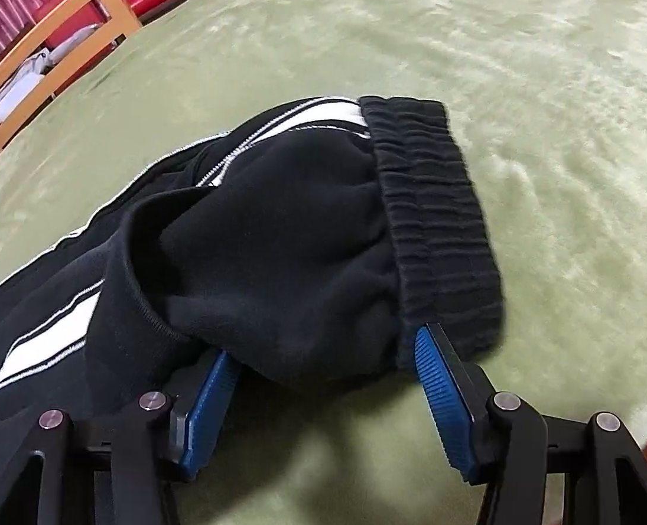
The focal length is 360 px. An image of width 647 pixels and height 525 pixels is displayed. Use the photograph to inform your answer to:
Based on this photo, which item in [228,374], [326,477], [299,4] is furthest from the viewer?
[299,4]

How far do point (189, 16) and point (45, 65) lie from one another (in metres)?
1.464

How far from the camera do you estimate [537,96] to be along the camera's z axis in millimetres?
227

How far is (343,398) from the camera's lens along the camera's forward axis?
0.177m

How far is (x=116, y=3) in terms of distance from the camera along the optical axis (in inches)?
28.46

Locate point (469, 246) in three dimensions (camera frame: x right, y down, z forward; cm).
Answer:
(6.7, -0.7, 15.8)

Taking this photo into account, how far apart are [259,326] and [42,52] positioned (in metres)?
2.379

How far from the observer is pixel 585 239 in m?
0.166

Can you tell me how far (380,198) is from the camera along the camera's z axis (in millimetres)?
157

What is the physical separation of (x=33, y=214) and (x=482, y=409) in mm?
668

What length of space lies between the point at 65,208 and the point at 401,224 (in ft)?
1.569

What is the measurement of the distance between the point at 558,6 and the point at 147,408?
1.667 feet

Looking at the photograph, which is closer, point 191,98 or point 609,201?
point 609,201

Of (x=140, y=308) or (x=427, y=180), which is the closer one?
(x=140, y=308)

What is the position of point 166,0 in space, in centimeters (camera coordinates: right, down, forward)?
(-78.7, -126.5, 133.1)

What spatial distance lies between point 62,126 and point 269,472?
0.869 metres

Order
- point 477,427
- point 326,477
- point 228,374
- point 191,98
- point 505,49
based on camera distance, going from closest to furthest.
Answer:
point 477,427, point 228,374, point 326,477, point 505,49, point 191,98

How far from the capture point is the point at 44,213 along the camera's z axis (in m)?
0.447

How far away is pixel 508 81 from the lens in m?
0.245

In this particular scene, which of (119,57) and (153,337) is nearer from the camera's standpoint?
(153,337)

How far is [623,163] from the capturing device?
0.175 metres

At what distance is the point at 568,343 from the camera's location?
5.77 inches

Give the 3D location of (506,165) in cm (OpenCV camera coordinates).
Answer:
(11.8, -6.1, 20.9)
